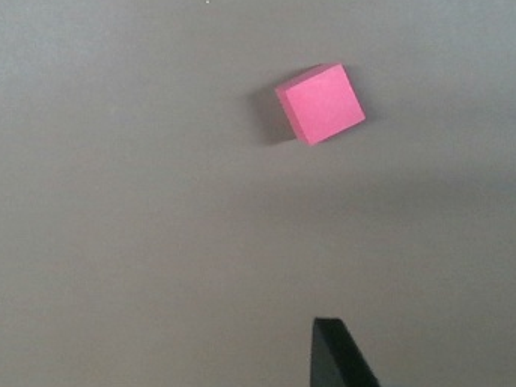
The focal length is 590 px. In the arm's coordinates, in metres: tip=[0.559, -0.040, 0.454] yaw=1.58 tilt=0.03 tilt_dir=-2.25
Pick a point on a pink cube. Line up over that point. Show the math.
Pink cube: at (318, 100)
Going straight down, the gripper lands at: (177, 157)
Gap right in the image ≈ 0.136 m
Gap up in the image ≈ 0.061 m
Image right, in the arm's axes = (cos(yaw), sin(yaw)) = (cos(1.58), sin(1.58)) = (-0.009, 1.000)
Image up, in the arm's axes = (-sin(yaw), cos(yaw)) = (-1.000, -0.009)
Move = gap right × image right + gap up × image up = 0.136 × (-0.009, 1.000) + 0.061 × (-1.000, -0.009) = (-0.062, 0.135) m
Target = tip + move = (0.559, -0.040) + (-0.062, 0.135) = (0.497, 0.095) m
Length of the move = √((-0.062)² + 0.135²) = 0.149 m
Lined up already (within 0.02 m)? 0.149 ≥ 0.02, so no
